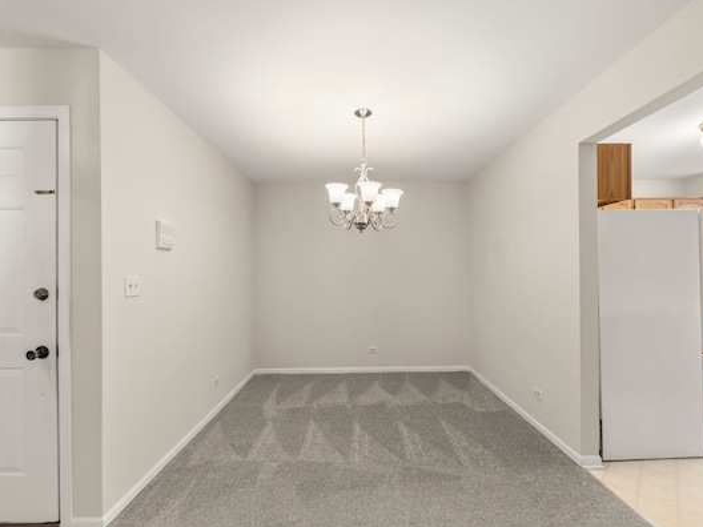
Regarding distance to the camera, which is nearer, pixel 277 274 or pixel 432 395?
pixel 432 395

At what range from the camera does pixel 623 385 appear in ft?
9.26

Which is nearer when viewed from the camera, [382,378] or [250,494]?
[250,494]

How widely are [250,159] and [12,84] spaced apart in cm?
227

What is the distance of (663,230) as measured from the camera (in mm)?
2878

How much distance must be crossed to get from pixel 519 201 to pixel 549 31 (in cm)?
189

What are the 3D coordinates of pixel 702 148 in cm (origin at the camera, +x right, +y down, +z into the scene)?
(389, -127, 416)

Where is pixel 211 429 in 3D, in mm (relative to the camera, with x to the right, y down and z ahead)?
(-1283, 1517, 3442)

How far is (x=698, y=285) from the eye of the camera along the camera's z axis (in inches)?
112

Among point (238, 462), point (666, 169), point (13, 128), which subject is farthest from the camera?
point (666, 169)

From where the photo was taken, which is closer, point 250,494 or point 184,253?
point 250,494

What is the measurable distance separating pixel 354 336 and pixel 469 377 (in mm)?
1661

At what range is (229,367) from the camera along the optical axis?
169 inches

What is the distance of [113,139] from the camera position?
2.30 meters

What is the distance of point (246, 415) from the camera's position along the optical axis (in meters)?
3.76

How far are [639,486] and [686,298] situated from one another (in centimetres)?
143

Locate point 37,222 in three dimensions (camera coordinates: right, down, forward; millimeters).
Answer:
(-1780, -229, 2177)

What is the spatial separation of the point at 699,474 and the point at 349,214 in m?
3.16

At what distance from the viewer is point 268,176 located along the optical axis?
5.08 m

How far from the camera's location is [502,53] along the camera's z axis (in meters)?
2.24

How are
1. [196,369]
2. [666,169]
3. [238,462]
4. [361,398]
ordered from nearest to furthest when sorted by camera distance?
[238,462]
[196,369]
[361,398]
[666,169]

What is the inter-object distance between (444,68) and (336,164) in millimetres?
2258

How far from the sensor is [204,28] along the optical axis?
2020 millimetres
